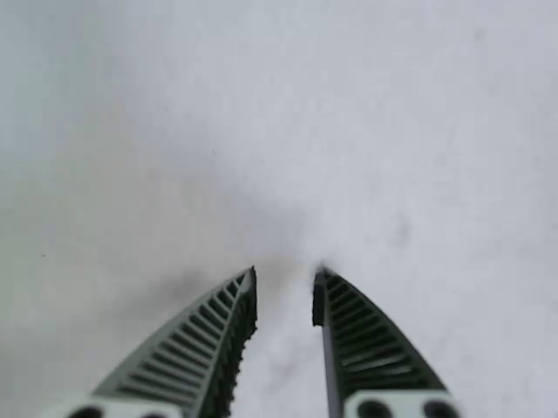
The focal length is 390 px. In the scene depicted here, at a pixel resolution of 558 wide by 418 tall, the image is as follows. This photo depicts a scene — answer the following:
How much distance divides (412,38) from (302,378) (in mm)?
128

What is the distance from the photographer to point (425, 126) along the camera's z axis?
143 millimetres

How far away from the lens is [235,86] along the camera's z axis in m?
0.14

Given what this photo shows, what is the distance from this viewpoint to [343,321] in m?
0.10

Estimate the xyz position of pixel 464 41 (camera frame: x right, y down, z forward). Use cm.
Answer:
(6.8, -6.2, 14.6)

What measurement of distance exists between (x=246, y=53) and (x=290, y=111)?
26mm

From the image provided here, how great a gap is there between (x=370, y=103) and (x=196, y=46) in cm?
6.5

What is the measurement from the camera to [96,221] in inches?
5.35

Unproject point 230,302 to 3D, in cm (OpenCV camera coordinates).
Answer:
(-1.4, 2.6, 11.3)

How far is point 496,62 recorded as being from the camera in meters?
0.15

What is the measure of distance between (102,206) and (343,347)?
0.09m

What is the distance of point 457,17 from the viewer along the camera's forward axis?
0.15 metres

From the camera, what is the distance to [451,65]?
0.14 metres

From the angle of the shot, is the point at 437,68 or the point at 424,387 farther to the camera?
the point at 437,68

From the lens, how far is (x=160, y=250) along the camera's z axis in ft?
0.45

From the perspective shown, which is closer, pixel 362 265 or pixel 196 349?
pixel 196 349

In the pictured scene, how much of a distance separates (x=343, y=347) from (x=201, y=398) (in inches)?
1.38

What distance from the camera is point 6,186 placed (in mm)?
135

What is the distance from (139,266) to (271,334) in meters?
0.05

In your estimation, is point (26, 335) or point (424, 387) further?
point (26, 335)

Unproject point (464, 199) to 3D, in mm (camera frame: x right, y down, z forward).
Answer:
(66, -4, 143)
